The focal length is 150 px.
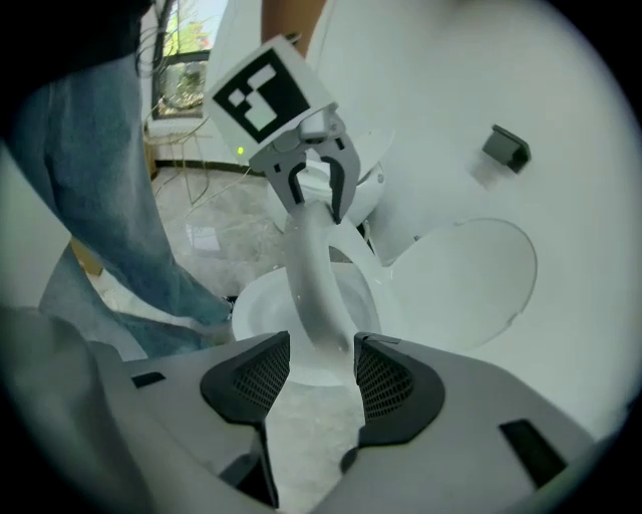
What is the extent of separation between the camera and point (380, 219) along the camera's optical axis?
1071mm

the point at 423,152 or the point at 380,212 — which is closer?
the point at 423,152

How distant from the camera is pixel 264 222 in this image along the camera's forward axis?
3.372 feet

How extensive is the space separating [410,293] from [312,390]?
59.6 centimetres

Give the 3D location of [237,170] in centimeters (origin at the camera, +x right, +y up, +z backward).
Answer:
(-83.2, 87.5, -123.1)

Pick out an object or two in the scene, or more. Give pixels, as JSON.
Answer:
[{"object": "seat", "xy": [311, 281]}]

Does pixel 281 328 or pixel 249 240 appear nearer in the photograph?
pixel 281 328

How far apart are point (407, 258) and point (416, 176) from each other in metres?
0.655

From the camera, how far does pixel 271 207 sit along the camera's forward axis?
0.879 meters

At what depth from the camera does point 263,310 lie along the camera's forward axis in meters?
0.401

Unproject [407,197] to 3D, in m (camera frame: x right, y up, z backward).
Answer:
(0.537, 0.394, -0.838)

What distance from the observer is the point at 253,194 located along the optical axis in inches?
45.61

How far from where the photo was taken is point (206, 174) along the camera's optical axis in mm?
1098

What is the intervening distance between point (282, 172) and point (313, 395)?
0.810m

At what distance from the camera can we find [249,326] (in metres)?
0.312

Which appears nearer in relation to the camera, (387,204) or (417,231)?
(417,231)

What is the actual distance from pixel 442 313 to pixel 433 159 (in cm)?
84.3

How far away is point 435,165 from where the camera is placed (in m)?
0.641
